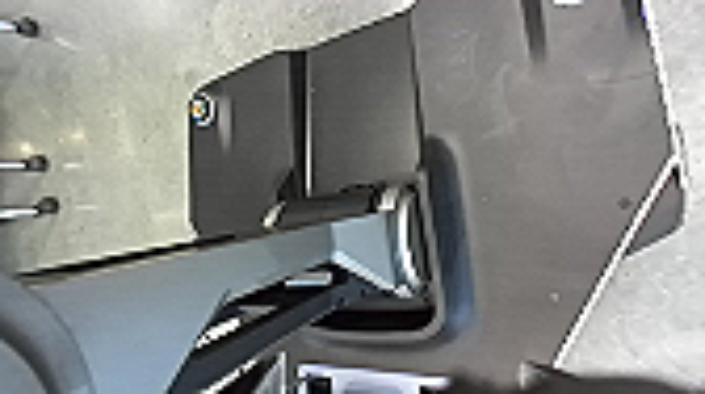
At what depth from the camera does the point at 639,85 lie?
0.348m

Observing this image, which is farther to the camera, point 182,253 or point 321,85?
point 321,85

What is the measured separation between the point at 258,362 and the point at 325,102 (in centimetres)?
48.8

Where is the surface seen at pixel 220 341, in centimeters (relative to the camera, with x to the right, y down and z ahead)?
(-7.8, 8.6, 22.5)

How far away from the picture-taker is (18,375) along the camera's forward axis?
0.119m

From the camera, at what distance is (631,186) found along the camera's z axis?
1.127ft

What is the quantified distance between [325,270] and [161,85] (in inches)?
38.05

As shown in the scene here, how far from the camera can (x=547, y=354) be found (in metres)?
0.361

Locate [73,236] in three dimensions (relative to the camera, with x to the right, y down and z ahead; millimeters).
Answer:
(-978, 141, 1331)

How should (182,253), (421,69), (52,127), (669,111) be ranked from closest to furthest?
(182,253)
(669,111)
(421,69)
(52,127)

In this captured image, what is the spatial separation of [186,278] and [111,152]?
1235 mm

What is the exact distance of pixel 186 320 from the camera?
0.189m

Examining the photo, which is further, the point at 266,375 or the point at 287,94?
the point at 287,94

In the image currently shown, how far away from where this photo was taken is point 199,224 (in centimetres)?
64.1

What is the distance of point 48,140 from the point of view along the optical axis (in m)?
1.371

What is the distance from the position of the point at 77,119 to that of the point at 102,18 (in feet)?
1.131

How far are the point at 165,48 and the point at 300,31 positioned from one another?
45.2cm

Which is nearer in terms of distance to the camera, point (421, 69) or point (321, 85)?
point (421, 69)

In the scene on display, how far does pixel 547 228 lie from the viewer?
373 mm

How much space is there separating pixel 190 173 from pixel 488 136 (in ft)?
1.611

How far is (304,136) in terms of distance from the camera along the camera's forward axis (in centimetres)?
56.6

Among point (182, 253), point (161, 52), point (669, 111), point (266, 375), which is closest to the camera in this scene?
point (266, 375)

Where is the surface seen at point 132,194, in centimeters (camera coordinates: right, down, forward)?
(-67.4, -0.6, 116.4)
